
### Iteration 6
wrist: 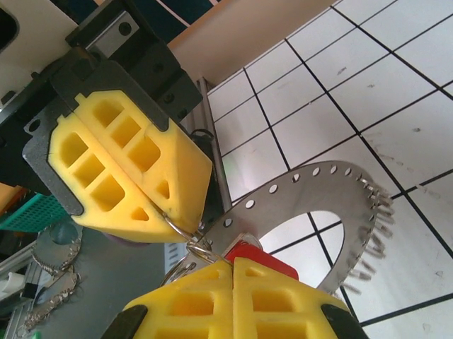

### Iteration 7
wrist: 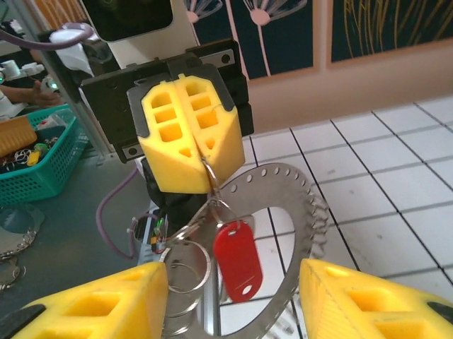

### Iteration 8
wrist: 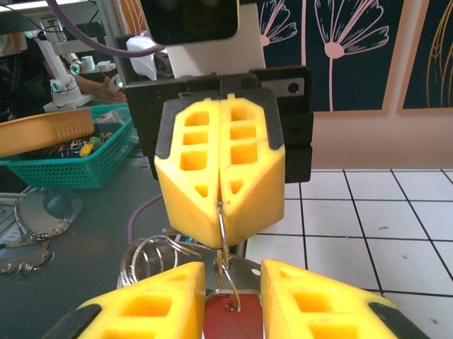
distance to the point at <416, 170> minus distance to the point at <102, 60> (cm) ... -55.1
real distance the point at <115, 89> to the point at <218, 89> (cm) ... 122.3
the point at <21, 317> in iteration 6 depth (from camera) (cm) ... 57.9
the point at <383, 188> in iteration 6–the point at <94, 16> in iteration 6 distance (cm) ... 30.6
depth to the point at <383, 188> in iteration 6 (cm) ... 30.4
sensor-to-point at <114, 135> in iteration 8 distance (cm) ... 68.8
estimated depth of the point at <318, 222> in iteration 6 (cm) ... 32.7
